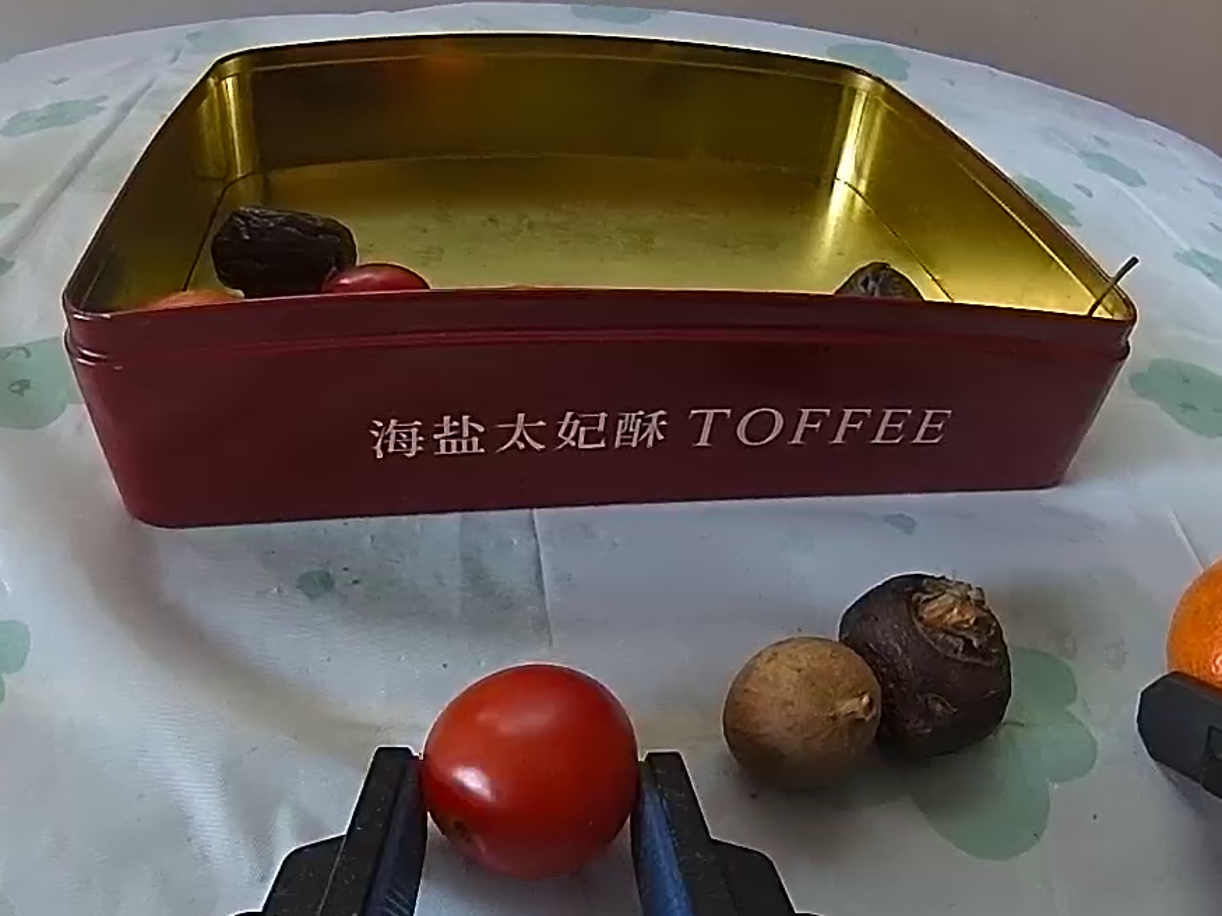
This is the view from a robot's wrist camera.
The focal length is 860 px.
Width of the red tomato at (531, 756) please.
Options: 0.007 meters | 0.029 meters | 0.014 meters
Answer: 0.029 meters
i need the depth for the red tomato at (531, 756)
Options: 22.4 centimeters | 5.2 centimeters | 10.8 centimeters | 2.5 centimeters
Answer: 10.8 centimeters
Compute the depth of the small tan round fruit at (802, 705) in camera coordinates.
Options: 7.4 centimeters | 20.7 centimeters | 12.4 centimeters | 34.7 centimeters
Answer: 12.4 centimeters
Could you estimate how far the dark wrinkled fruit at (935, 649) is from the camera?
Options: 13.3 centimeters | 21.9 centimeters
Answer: 13.3 centimeters
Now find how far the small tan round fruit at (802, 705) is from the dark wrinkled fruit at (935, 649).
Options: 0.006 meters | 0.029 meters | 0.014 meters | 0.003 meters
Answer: 0.029 meters
